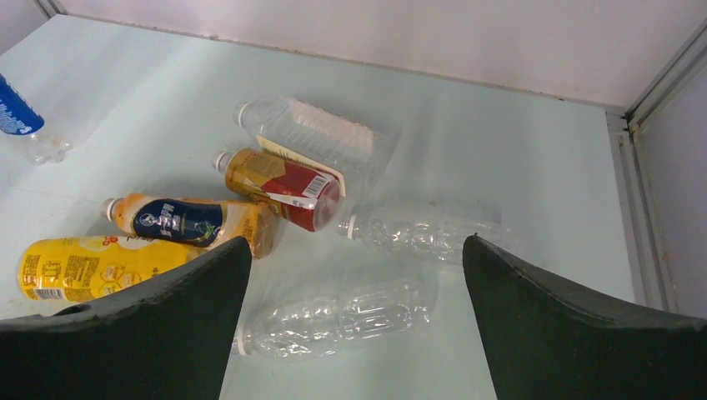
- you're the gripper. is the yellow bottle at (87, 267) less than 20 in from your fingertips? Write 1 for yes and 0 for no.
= 1
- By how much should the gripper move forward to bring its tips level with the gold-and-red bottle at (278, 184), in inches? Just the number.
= 8.3
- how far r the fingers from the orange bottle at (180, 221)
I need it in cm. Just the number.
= 33.8
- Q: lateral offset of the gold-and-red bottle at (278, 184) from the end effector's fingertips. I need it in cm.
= 9.3 left
